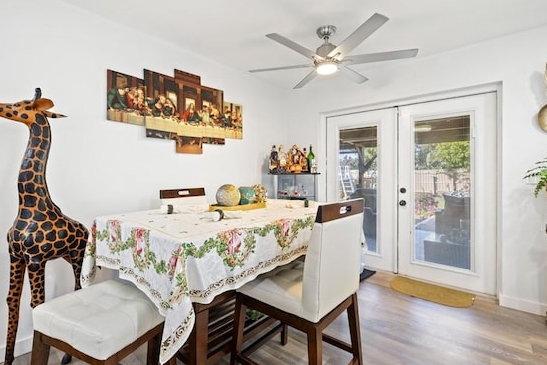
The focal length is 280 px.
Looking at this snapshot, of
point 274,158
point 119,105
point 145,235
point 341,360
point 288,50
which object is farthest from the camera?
point 274,158

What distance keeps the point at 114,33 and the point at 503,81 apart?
346cm

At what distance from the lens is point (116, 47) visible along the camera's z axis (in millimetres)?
2252

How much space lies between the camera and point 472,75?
2.81 metres

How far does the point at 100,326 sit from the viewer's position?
1123 millimetres

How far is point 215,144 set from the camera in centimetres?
314

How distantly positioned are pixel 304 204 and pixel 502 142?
197 cm

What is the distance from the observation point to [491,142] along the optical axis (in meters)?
2.88

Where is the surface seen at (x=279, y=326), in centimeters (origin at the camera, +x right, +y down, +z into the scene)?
(3, 99, 200)

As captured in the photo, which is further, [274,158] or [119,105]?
[274,158]

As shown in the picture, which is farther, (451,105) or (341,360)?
(451,105)

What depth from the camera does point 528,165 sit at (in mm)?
2584

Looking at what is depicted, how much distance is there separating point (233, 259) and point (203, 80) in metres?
2.24

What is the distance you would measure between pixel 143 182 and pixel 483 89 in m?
3.37

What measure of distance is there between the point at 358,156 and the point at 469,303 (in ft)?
6.13

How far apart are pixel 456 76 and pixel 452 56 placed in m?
0.21

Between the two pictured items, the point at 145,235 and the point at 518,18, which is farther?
the point at 518,18

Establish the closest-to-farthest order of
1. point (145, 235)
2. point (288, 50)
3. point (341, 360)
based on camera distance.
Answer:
point (145, 235)
point (341, 360)
point (288, 50)

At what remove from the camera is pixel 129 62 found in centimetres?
234

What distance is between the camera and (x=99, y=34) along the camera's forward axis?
215 centimetres

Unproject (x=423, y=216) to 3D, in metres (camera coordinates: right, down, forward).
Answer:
(1.67, 0.38, 3.28)

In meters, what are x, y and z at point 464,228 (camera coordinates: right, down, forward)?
(1.97, 0.47, 3.07)

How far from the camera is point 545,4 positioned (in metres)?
2.17
